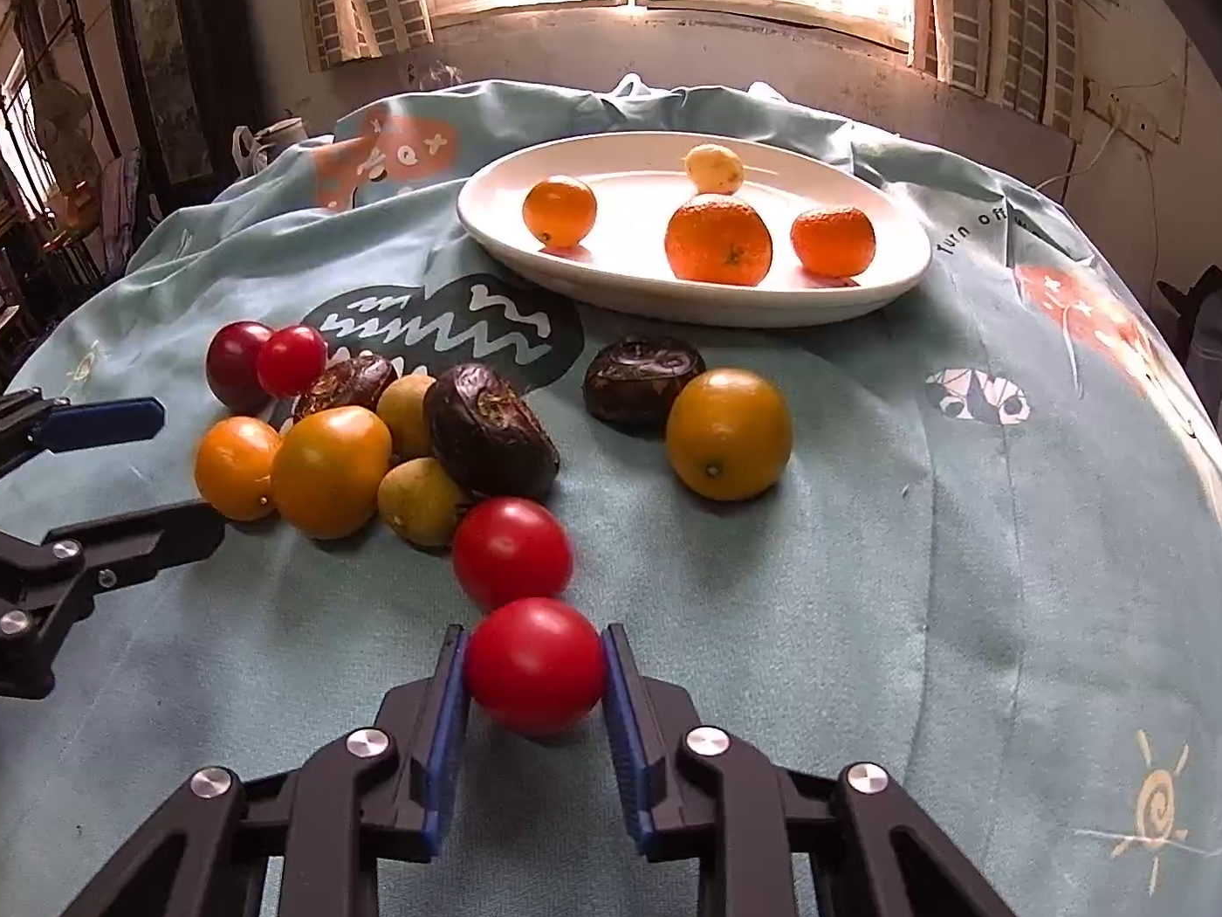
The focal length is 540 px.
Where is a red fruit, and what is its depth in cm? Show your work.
Location: (534, 658)
Opposite edges: (487, 616), (585, 714)
Size in pixels = √((585 - 487)² + (714 - 616)²) = 139 px
Actual size ≈ 2.9 cm
Distance from the camera = focal length × actual size / size in pixels = 540 × 2.9 / 139 = 11.3 cm
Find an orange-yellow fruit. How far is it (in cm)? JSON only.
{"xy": [834, 240], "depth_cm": 19.7}
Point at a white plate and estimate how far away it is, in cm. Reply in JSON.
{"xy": [635, 174], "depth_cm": 31.2}
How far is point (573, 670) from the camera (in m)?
0.10
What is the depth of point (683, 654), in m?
0.12
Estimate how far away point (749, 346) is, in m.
0.19
